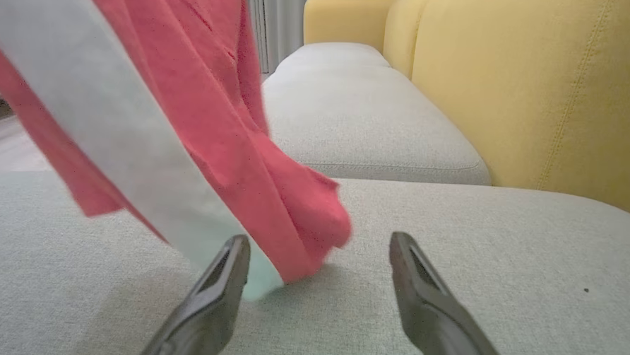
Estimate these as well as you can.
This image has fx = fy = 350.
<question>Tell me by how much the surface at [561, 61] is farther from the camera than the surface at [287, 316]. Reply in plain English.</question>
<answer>With the surface at [287, 316] set to zero depth, the surface at [561, 61] sits at 295 mm.</answer>
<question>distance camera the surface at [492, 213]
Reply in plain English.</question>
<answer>The surface at [492, 213] appears at a camera distance of 353 mm.</answer>
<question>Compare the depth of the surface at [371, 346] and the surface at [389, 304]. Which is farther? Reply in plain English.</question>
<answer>Between the surface at [371, 346] and the surface at [389, 304], the one lying at greater depth is the surface at [389, 304].</answer>
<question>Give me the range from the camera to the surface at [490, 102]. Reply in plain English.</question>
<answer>Measured from the camera, the surface at [490, 102] is 704 mm away.</answer>
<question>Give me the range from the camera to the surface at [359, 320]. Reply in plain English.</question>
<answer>Looking through the camera, the surface at [359, 320] is about 212 mm away.</answer>
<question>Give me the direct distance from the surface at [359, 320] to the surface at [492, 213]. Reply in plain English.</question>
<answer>The distance from the surface at [359, 320] to the surface at [492, 213] is 215 mm.</answer>
